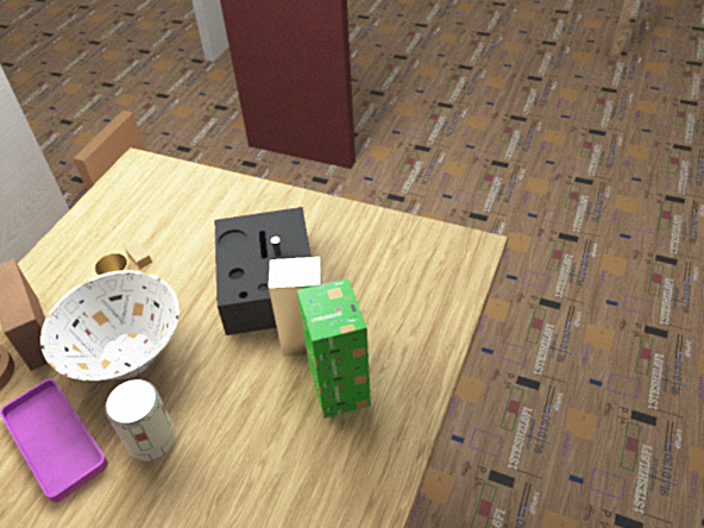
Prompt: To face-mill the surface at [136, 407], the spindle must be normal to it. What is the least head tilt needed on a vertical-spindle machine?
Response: 0 degrees

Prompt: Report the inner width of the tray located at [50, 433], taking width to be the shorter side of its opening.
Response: 8.5 centimetres

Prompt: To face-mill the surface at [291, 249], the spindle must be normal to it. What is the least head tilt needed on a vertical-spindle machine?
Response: 0 degrees

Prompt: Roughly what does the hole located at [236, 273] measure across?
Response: 2.7 centimetres

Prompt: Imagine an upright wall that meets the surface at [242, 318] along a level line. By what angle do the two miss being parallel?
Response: 0 degrees

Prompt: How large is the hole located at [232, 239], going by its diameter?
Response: 5.2 centimetres

